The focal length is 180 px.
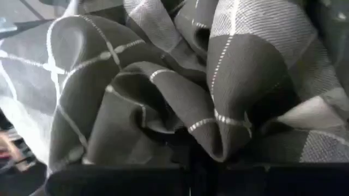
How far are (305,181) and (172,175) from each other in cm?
2.7

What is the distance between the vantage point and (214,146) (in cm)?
7.0

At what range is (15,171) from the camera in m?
2.471

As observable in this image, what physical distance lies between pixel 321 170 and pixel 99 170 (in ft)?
0.145

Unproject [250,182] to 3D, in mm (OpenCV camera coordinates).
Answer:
(18, 20, 42)

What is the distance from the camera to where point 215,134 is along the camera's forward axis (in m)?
0.069

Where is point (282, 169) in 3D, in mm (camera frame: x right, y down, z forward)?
(21, 14, 35)

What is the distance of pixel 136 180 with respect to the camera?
0.036 meters

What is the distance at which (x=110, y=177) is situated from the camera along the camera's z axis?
0.035 meters

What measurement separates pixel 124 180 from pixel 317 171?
1.53 inches

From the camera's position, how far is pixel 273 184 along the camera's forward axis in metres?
0.036

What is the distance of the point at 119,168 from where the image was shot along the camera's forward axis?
0.116ft

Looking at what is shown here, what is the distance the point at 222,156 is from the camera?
63 millimetres

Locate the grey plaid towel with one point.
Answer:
[180, 82]
